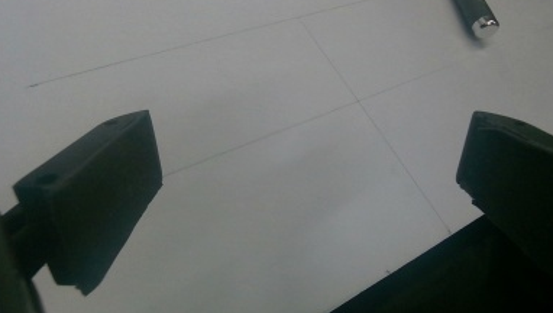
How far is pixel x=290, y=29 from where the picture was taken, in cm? 25.3 cm
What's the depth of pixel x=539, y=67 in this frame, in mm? 268 mm
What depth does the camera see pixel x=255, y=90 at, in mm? 222 mm
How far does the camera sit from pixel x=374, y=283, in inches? 6.8 in
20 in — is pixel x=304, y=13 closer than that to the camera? yes
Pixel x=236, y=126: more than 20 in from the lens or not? no
